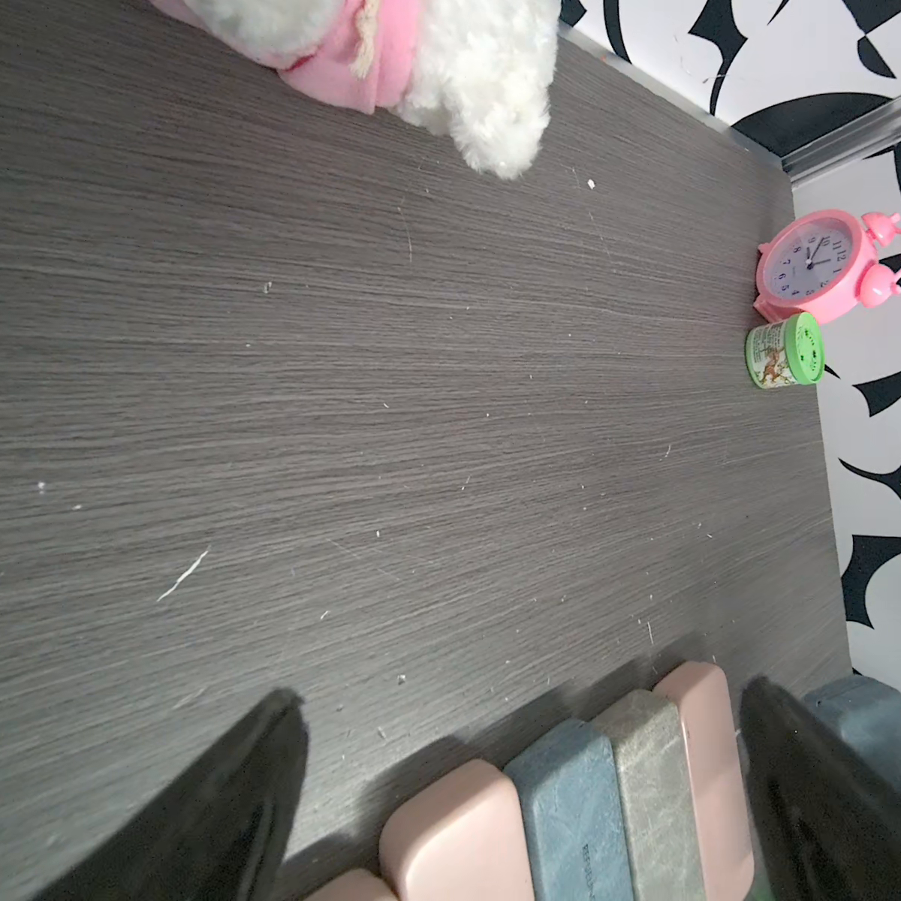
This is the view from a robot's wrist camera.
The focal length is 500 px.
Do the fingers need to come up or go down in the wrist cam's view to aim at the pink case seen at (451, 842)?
Down
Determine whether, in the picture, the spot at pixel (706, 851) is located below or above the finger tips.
Below
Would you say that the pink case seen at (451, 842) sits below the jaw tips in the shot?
Yes
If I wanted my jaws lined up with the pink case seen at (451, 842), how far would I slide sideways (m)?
0.030m left
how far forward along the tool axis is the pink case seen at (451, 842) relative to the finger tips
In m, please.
0.068m
